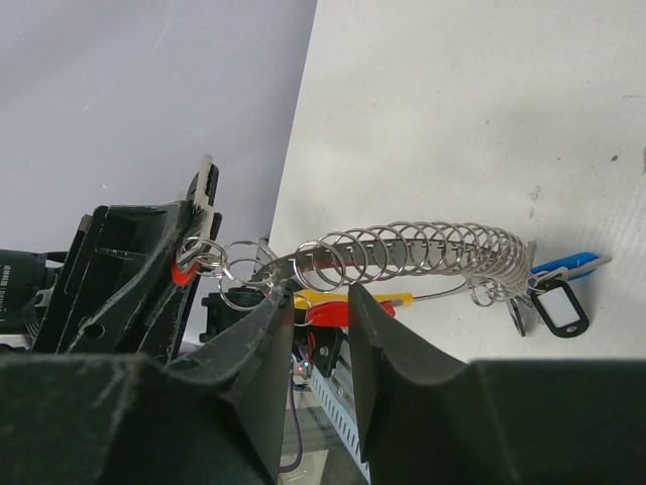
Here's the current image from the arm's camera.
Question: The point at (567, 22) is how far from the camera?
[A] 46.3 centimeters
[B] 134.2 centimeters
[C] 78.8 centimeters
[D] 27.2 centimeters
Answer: D

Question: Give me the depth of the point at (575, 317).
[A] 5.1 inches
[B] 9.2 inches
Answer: B

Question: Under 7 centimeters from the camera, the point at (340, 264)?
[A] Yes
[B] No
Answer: B

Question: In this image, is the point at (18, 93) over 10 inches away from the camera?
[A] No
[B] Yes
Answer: B

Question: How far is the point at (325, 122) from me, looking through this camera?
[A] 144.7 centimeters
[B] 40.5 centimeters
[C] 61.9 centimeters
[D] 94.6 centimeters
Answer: C

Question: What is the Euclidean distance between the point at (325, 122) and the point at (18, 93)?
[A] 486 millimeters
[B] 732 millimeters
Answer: A

